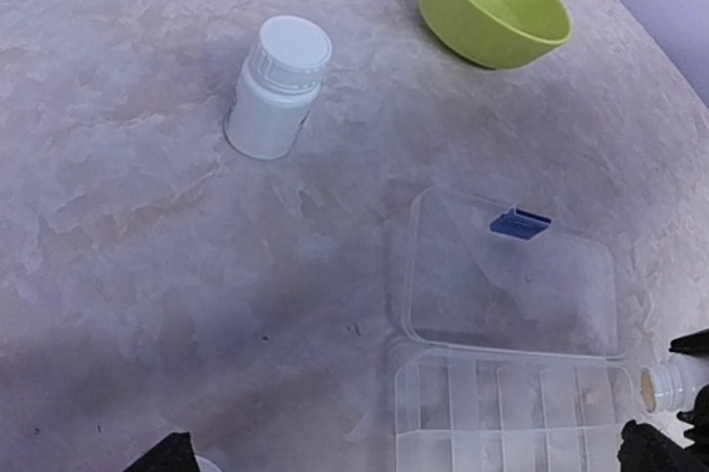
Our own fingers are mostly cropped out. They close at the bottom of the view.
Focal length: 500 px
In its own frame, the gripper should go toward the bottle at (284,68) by 43 mm left and 60 mm up.
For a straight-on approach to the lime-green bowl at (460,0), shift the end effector 32 mm right and 81 mm up.
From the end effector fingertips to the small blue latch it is 168 mm.
